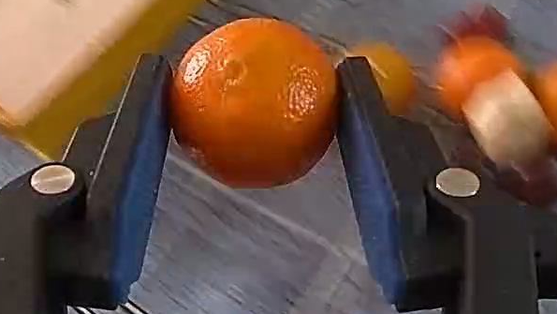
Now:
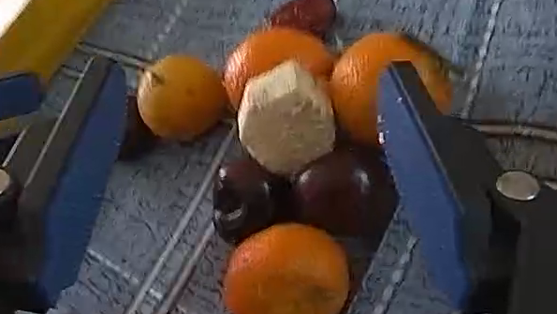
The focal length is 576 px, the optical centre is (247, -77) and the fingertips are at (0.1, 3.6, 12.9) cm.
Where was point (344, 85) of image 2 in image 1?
out of view
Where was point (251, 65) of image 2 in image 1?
[478, 67]
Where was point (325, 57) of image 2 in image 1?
[522, 71]
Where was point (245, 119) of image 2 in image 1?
[482, 115]
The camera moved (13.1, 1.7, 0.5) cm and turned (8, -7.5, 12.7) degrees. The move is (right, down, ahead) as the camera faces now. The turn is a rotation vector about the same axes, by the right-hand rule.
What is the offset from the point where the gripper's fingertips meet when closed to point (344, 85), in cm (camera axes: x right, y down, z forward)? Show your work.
Same point in image 1: out of view, so can't triangulate
Depth ~ 16.2 cm
Right of the camera ~ 2.8 cm
Down from the camera ~ 4.7 cm
From the fingertips = (right, down, depth) - fingertips = (2.8, 4.7, 16.2) - (0.1, 3.6, 12.9) = (2.7, 1.1, 3.3) cm
If I closed now, would that point be between the fingertips? no
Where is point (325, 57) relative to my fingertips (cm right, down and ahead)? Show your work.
Same point in image 1: (522, 71)
Lens distortion: too large to triangulate
Depth ~ 18.1 cm
Right of the camera = (x - centre x) * depth / focal length = (325 - 247) * 18.1 / 576 = 2.5 cm
Down from the camera = (y - centre y) * depth / focal length = (57 - (-77)) * 18.1 / 576 = 4.2 cm
From the fingertips = (right, down, depth) - fingertips = (2.5, 4.2, 18.1) - (0.1, 3.6, 12.9) = (2.4, 0.6, 5.2) cm
If I closed now, would that point be between the fingertips? no
